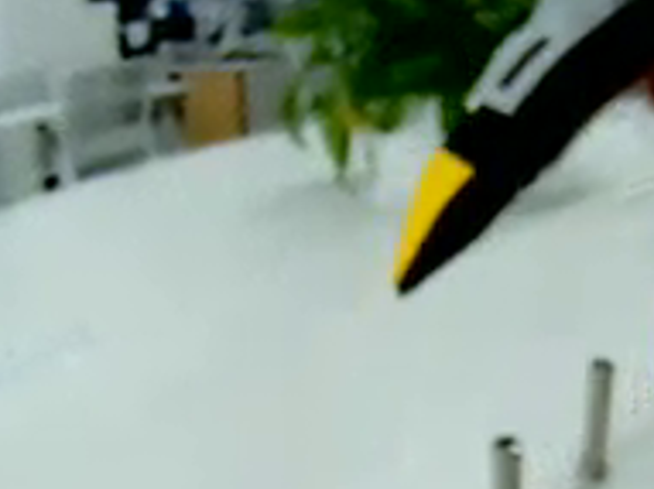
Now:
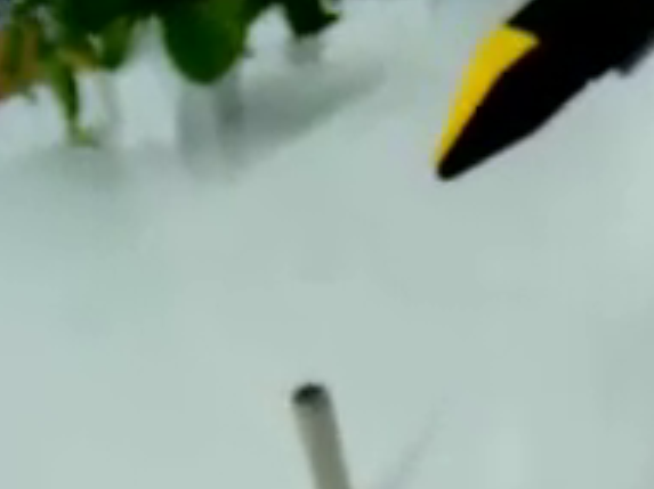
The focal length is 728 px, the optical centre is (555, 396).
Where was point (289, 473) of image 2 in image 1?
[552, 434]
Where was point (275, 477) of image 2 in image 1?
[542, 434]
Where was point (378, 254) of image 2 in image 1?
[611, 313]
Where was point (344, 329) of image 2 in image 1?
[589, 356]
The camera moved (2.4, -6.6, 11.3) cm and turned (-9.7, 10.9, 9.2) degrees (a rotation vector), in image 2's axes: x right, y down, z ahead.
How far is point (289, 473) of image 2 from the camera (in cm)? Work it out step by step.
In image 1: (552, 434)
Lens distortion: too large to triangulate
Depth ≈ 25.5 cm
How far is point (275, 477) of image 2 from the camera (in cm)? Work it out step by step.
In image 1: (542, 434)
Lens distortion: too large to triangulate
Depth ≈ 25.3 cm
